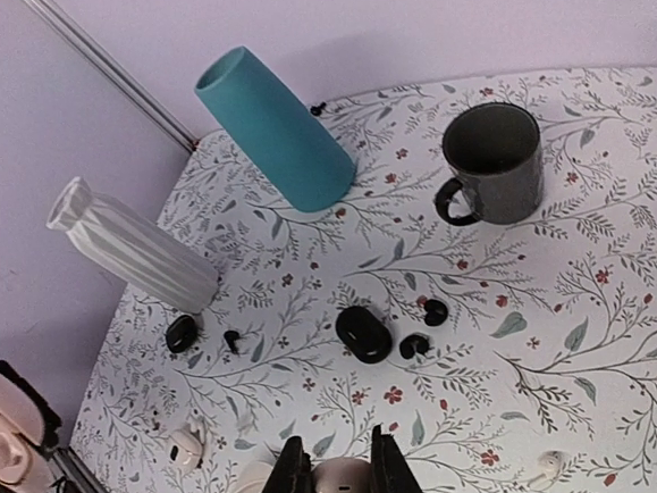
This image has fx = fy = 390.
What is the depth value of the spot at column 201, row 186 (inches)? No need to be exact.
about 27 in
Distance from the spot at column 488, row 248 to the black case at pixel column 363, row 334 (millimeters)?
about 147 mm
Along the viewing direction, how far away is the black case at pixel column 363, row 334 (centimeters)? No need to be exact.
about 35 cm
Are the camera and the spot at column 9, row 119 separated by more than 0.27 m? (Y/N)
Y
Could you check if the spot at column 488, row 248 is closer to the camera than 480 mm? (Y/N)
Y
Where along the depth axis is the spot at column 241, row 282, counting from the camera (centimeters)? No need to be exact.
about 51 cm
